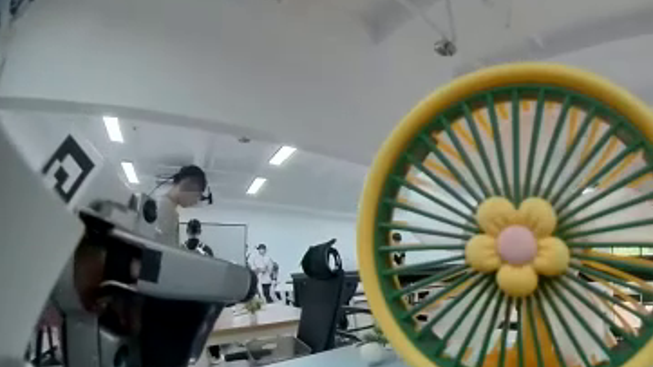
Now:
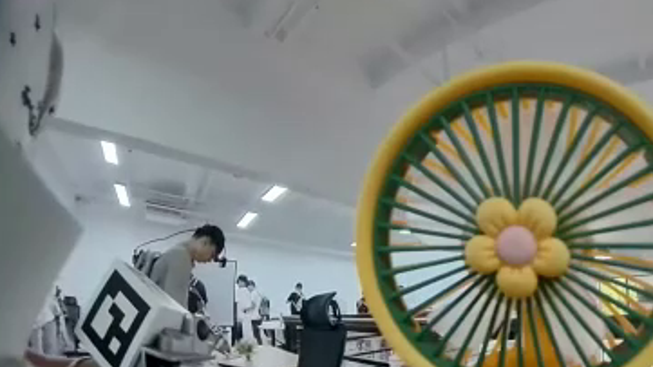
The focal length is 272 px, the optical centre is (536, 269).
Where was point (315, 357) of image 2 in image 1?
[315, 306]
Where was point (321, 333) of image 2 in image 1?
[321, 282]
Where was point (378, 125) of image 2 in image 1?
[383, 81]
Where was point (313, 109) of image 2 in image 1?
[315, 67]
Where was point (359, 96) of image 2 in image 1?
[361, 52]
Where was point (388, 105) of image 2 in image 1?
[391, 60]
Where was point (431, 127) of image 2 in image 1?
on the gripper
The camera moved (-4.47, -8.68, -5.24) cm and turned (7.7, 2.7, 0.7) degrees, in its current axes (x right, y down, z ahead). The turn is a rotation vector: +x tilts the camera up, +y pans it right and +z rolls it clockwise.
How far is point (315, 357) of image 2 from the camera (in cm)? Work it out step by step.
Same point in image 1: (315, 306)
Lens distortion: too large to triangulate
Depth by eye ≈ 102.5 cm
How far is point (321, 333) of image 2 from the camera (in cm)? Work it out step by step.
Same point in image 1: (321, 282)
Lens distortion: too large to triangulate
Depth by eye ≈ 106.7 cm
